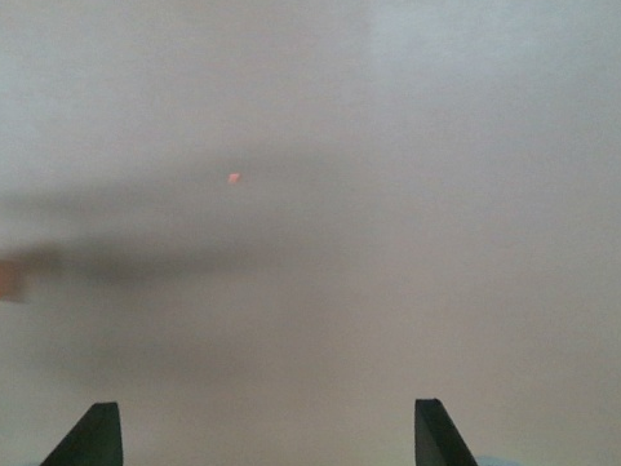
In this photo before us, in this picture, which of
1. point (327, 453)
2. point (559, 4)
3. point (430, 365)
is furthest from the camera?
point (327, 453)

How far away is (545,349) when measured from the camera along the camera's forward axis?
2.123ft

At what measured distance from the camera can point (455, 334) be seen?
2.137ft

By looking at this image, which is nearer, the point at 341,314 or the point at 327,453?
the point at 341,314

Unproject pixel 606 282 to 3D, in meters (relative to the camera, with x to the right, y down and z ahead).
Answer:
(0.362, 0.060, 0.614)

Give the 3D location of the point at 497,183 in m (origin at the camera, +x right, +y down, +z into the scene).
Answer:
(0.220, -0.058, 0.589)

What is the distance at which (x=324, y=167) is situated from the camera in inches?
23.58

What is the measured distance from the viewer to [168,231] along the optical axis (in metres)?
0.640

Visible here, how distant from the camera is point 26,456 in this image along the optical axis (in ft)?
2.530

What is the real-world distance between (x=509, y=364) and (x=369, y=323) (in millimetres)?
190

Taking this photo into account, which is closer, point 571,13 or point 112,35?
point 571,13

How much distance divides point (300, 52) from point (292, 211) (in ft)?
0.612

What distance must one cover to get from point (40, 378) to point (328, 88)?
585 mm

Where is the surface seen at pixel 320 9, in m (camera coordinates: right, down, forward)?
(0.011, -0.247, 0.546)

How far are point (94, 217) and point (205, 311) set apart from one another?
190mm

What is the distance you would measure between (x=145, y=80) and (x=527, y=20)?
17.11 inches

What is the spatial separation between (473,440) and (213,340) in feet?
1.261

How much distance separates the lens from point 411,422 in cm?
69.6

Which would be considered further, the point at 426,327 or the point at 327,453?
the point at 327,453

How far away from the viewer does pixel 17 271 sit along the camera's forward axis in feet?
2.210

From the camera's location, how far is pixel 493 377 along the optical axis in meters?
0.665

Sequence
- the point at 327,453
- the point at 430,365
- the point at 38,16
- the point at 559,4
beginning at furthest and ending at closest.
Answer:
the point at 327,453 → the point at 430,365 → the point at 38,16 → the point at 559,4

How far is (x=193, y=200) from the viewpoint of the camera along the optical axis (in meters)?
0.624
